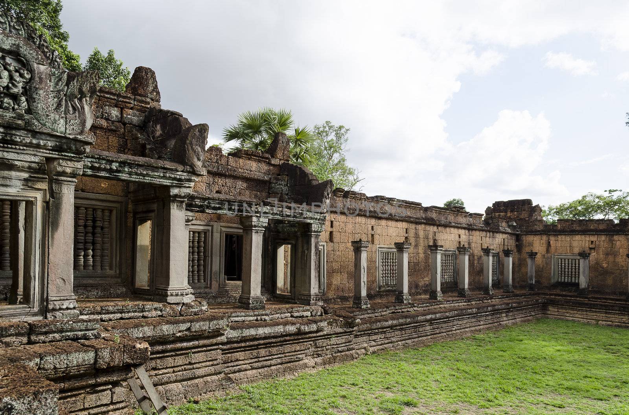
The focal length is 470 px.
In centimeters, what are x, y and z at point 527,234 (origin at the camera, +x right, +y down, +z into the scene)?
(897, 112, 1998)

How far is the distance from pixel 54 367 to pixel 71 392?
0.48 meters

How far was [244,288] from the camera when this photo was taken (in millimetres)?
8344

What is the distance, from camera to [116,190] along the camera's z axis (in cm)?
769

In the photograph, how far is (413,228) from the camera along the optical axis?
14.6m

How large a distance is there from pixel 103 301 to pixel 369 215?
7.61 meters

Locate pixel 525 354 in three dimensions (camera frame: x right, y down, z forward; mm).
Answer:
(4584, 3181, 10305)

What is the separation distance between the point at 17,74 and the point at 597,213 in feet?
131

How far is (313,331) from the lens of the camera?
28.2 ft

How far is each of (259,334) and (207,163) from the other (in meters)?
3.29

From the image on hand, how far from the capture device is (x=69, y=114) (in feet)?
18.1

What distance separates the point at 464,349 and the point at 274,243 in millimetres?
4918

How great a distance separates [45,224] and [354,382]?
16.7 ft

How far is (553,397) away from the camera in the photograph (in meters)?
7.30

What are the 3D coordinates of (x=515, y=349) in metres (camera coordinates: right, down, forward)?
(4.55, 3.22, 10.77)

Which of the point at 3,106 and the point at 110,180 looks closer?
the point at 3,106

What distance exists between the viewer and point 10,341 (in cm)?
493

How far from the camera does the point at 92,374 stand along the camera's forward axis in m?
5.16

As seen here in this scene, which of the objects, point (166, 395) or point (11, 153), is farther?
point (166, 395)

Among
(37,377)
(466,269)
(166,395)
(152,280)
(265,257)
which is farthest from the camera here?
(466,269)

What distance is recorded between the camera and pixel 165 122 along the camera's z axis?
779cm

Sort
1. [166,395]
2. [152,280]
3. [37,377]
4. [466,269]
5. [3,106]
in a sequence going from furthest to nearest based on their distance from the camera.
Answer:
[466,269], [152,280], [166,395], [3,106], [37,377]
